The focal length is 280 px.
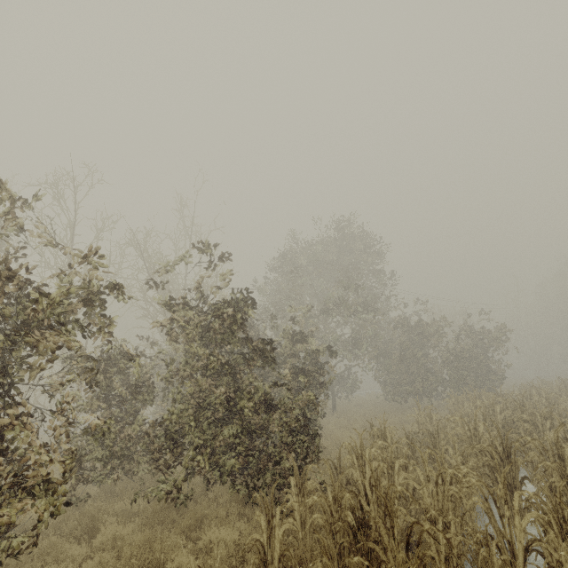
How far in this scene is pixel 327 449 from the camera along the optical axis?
11305 mm

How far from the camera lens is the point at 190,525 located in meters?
5.81

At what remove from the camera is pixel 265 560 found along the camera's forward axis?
392 centimetres

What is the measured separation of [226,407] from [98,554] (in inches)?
122

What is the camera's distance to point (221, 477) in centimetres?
667

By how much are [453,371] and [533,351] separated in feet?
103

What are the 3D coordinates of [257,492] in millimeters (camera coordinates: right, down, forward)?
(-611, 4861, 6633)

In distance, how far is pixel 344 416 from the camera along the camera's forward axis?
57.1 ft

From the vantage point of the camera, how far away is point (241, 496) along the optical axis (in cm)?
660

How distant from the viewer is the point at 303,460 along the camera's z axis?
6672mm

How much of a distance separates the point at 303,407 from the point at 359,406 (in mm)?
17261

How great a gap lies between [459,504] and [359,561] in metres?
2.56

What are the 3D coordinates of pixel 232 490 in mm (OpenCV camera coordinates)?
(-1216, 4833, 6652)

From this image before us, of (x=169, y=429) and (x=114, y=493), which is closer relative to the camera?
(x=169, y=429)

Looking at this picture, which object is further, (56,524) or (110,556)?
(56,524)

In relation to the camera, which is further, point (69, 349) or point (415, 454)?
point (415, 454)

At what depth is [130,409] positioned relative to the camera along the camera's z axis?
27.8ft

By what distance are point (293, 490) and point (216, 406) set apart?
2.74 meters

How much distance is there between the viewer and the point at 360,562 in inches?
131

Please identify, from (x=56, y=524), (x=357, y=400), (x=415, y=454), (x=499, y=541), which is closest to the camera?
(x=499, y=541)

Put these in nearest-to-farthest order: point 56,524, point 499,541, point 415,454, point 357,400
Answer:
point 499,541
point 56,524
point 415,454
point 357,400

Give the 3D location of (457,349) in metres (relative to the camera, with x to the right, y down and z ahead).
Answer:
(11.80, 4.44, 19.31)
